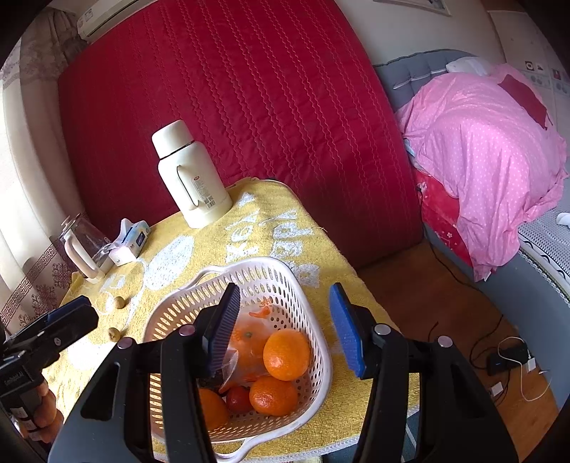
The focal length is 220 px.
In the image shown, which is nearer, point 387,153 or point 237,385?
point 237,385

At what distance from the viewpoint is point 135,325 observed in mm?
286

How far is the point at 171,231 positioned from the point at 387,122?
1039 mm

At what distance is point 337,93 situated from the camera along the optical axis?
2.775 ft

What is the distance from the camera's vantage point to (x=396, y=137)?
0.915m

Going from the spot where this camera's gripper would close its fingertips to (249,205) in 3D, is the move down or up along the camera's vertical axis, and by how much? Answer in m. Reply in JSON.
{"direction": "up", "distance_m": 0.099}

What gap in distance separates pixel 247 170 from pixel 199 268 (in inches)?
26.51

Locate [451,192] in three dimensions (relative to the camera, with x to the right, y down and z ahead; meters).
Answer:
(0.759, -0.184, 0.758)

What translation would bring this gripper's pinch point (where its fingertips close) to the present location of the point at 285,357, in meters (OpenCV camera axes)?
(0.001, 0.054, 0.014)

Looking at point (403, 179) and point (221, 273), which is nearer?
point (221, 273)

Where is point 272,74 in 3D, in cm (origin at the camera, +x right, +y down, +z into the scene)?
(-4.4, -72.4, 80.7)

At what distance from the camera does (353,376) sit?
6.11 inches

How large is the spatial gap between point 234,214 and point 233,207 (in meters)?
0.039

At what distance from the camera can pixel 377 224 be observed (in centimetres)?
104.5

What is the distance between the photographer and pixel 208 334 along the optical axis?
77 mm

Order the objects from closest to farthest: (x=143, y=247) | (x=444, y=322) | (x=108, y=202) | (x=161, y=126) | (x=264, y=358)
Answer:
(x=264, y=358), (x=143, y=247), (x=444, y=322), (x=161, y=126), (x=108, y=202)

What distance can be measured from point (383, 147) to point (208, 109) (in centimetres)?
84.2

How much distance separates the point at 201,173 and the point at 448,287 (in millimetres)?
1110

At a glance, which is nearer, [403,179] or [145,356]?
[145,356]

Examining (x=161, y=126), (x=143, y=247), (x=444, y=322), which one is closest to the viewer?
(x=143, y=247)

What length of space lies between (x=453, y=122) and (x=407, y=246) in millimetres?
733

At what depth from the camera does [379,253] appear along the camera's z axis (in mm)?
1100

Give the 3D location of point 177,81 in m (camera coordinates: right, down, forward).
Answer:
(-0.496, -0.719, 0.765)

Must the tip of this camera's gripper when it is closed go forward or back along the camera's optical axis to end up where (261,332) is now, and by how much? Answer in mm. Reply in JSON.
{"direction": "forward", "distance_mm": 48}

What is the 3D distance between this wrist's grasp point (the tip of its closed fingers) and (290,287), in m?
0.056

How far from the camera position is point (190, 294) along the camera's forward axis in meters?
0.213

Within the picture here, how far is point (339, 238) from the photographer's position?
1.059m
